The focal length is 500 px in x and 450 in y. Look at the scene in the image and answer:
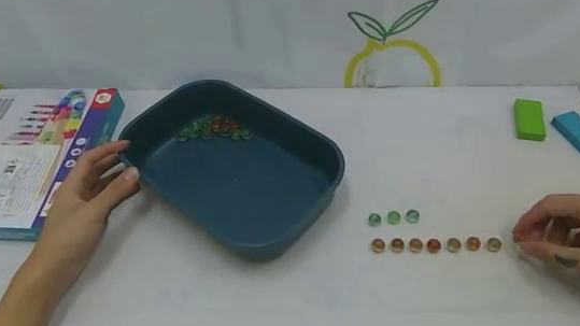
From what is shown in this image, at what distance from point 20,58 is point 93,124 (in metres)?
0.173

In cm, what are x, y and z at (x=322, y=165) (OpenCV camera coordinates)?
(3.8, 0.1, 59.8)

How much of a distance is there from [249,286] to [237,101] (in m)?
0.249

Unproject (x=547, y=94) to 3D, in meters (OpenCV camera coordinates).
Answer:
(0.337, -0.101, 0.653)

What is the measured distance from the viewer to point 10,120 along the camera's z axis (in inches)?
24.96

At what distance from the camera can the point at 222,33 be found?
2.054 ft

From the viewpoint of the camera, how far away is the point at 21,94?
66.6 cm

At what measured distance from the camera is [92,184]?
22.42 inches

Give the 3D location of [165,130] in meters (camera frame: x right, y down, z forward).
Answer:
(-0.160, -0.048, 0.647)

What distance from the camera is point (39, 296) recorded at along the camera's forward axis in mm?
471

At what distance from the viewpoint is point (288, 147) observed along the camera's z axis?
0.619m

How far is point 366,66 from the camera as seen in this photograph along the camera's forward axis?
0.645 meters

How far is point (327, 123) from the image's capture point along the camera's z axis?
0.642 m

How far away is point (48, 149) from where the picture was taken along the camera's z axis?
23.75 inches
